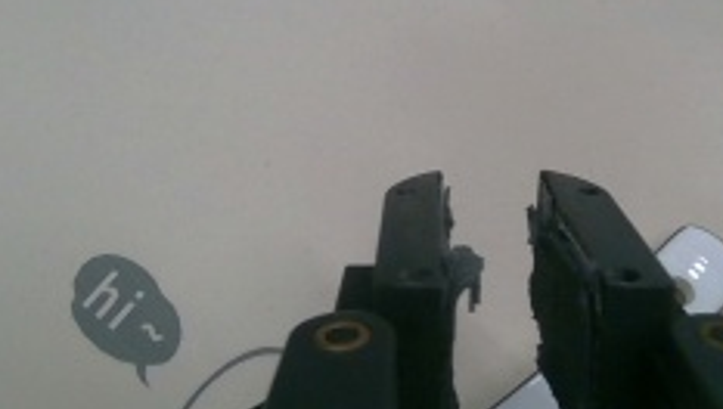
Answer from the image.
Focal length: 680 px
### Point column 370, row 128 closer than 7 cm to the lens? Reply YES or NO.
NO

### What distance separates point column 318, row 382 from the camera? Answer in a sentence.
Point column 318, row 382 is at a depth of 6.5 cm.

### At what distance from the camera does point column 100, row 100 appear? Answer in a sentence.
Point column 100, row 100 is at a depth of 18.5 cm.

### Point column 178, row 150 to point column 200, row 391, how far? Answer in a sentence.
The actual distance between point column 178, row 150 and point column 200, row 391 is close to 6.1 cm.

